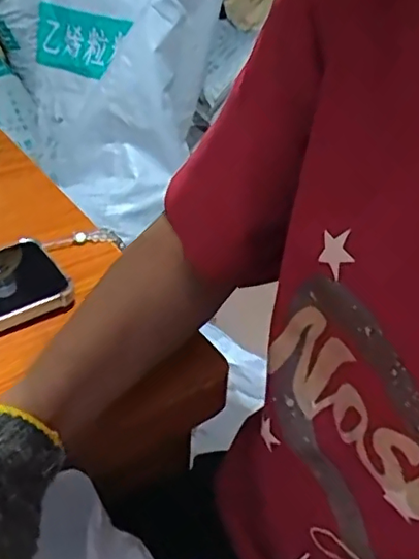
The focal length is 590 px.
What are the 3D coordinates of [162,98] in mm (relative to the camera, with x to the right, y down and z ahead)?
(-78, -302, 958)

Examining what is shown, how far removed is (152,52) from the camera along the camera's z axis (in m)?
0.91

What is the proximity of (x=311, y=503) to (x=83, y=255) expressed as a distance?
262 mm

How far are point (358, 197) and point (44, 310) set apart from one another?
257mm

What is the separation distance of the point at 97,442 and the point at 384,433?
0.546 feet

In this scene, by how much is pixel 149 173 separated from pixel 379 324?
2.879 feet

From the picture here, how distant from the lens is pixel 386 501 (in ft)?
0.84

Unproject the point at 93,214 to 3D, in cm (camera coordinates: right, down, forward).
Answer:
(-21.0, -11.9, 105.1)

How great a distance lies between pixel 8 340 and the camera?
0.40m

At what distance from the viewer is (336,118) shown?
220mm

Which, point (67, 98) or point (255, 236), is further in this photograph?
point (67, 98)

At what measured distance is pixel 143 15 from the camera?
883 mm

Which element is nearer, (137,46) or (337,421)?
(337,421)

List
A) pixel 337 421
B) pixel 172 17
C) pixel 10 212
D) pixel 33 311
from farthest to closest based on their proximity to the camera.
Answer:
pixel 172 17, pixel 10 212, pixel 33 311, pixel 337 421

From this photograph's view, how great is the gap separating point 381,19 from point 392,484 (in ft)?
0.58

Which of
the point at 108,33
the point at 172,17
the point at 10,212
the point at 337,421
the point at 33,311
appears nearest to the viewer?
the point at 337,421

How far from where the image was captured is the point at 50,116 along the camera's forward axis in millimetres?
1128

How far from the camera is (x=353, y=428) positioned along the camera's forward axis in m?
0.25

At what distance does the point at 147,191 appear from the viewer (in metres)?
1.07

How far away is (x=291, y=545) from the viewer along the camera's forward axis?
324 millimetres

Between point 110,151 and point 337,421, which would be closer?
point 337,421

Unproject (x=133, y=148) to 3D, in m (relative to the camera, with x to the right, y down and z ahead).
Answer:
(-0.133, -0.231, 1.017)
